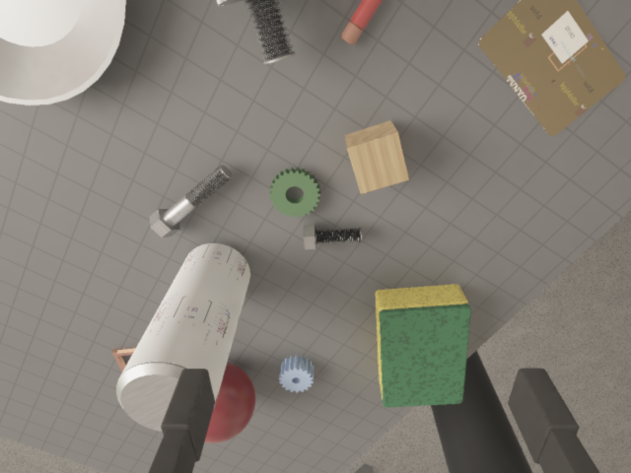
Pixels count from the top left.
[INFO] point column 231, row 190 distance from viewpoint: 31 centimetres
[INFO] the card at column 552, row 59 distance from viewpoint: 26 centimetres
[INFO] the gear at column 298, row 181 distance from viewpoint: 29 centimetres
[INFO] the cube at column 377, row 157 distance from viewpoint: 26 centimetres
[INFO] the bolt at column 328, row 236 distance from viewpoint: 31 centimetres
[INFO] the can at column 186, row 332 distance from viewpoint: 23 centimetres
